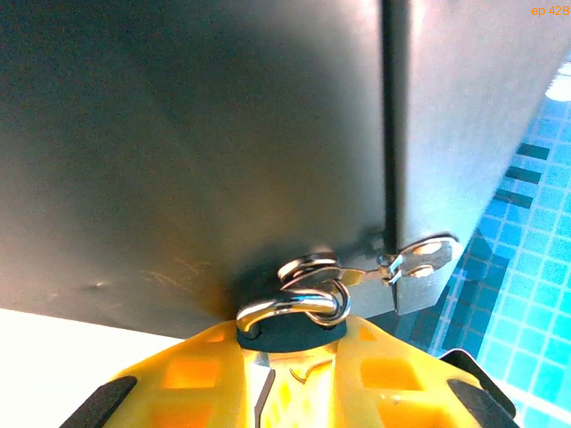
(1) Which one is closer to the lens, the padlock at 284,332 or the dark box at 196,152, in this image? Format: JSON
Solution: {"estimate": "dark box"}
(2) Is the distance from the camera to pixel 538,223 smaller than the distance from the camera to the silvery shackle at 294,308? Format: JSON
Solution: {"estimate": false}
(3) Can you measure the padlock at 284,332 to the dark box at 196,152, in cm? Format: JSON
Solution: {"estimate_cm": 5.2}
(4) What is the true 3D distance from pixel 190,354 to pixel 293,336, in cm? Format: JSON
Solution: {"estimate_cm": 2.2}
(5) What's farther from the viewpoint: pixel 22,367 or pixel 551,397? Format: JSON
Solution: {"estimate": "pixel 551,397"}
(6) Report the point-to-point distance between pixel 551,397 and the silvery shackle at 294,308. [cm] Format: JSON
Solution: {"estimate_cm": 64.7}
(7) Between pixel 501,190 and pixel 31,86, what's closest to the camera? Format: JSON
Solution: {"estimate": "pixel 31,86"}
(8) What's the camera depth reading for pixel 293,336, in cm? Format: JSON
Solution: {"estimate_cm": 7.7}
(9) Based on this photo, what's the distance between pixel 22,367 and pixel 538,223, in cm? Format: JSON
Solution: {"estimate_cm": 67.0}
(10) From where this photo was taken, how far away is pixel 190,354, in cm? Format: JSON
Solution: {"estimate_cm": 7.1}
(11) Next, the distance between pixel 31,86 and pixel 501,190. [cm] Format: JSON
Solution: {"estimate_cm": 67.8}
